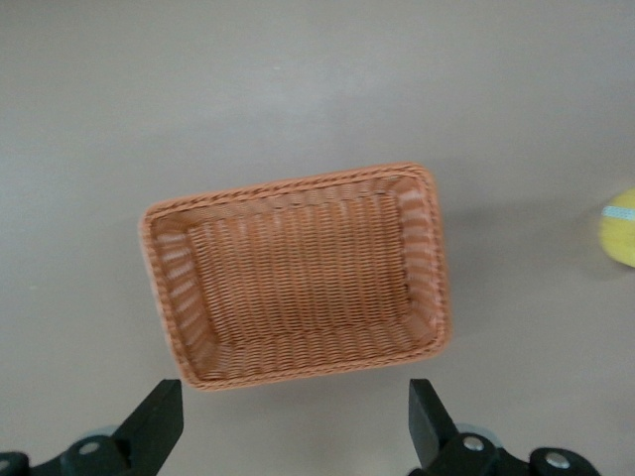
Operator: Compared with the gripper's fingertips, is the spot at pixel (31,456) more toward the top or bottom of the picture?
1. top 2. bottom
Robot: 2
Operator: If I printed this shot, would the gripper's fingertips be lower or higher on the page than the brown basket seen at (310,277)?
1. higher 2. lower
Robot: 2
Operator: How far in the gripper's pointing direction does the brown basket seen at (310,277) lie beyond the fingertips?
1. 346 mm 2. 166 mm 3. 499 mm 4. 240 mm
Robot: 1
